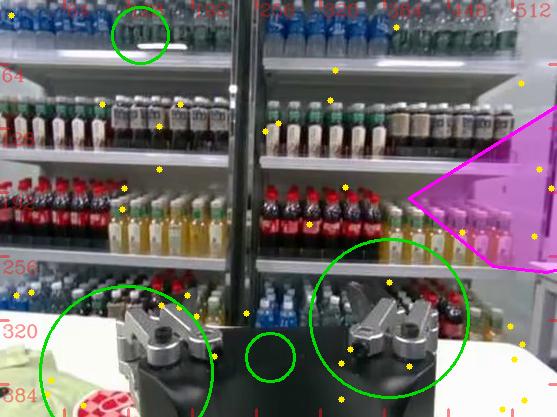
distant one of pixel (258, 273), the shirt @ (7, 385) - Pixel (258, 273)
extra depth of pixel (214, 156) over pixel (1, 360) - 0.92m
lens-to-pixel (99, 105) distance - 1.32m
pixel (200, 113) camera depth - 1.32m
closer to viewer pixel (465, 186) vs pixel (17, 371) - Pixel (17, 371)
